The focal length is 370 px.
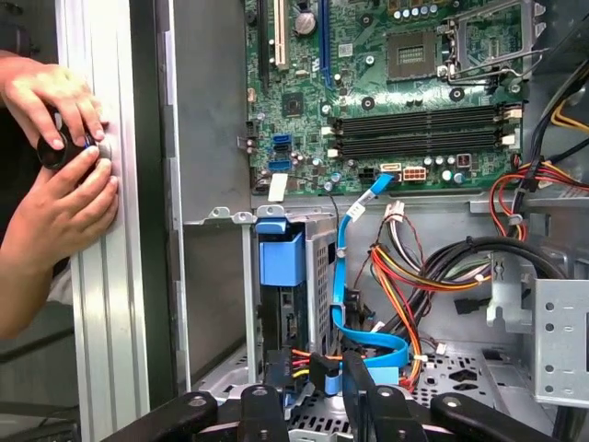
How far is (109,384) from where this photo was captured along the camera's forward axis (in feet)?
1.528

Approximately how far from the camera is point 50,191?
1.350 ft

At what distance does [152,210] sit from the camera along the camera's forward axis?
223mm

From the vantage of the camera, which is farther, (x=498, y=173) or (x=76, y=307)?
(x=76, y=307)

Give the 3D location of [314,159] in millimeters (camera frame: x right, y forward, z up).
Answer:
(19, 344, 62)

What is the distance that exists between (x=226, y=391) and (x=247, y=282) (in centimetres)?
7.9

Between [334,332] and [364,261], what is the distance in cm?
8.2

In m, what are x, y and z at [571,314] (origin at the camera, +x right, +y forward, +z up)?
(0.129, 0.168, -0.041)

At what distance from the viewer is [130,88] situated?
43.2 centimetres

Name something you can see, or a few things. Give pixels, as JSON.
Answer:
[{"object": "flat blue data cable", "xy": [370, 339]}]

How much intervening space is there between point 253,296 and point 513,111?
0.242 meters

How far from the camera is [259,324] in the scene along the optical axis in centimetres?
23.0

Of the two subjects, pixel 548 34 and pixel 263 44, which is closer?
pixel 548 34

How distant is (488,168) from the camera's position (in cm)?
30.5

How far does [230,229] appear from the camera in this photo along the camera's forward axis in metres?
0.340

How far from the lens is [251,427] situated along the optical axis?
0.301 ft

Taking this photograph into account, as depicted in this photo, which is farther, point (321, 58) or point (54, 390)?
point (54, 390)

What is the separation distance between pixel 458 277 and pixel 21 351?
4.639 ft
